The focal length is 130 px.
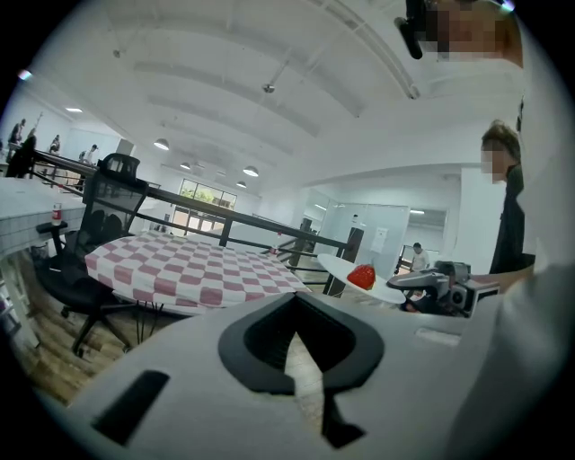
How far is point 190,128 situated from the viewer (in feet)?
12.141

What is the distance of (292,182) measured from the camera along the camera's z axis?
4078 mm

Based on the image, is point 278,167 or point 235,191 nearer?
point 278,167

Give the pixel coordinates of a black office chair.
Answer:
(98, 225)

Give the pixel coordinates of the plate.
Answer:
[346, 267]

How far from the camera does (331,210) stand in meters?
5.099

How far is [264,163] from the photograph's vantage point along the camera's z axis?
215.01 inches

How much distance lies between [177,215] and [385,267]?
8.517 m

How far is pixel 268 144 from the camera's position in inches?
169.31

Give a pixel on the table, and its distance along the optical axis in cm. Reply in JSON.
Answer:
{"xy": [189, 269], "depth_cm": 55.4}

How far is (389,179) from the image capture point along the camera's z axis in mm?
2992

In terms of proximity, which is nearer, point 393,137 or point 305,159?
point 393,137

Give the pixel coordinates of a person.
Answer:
(508, 207)

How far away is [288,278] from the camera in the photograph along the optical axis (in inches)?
33.96

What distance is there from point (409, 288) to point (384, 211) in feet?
13.846

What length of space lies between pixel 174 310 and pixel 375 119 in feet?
11.589

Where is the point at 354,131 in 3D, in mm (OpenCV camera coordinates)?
(1324, -2050, 2333)

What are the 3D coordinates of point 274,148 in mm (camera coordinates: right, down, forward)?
(-599, -2946, 4509)

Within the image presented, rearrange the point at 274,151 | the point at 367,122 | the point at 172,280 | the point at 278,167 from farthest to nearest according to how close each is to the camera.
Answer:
the point at 278,167
the point at 274,151
the point at 367,122
the point at 172,280

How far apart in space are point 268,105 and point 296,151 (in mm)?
1868

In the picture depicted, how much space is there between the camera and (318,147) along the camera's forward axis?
3.316 meters
